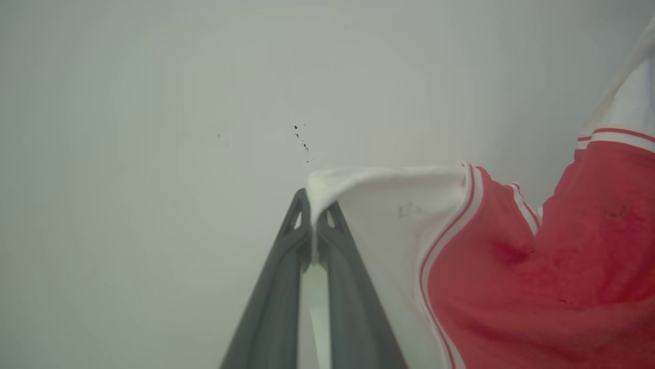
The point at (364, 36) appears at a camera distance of 48.8 centimeters.
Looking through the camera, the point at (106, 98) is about 36.4 centimeters away.
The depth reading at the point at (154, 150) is 38.7 centimeters.
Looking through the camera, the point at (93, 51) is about 35.6 centimeters away.
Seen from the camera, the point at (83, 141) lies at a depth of 36.2 centimeters.
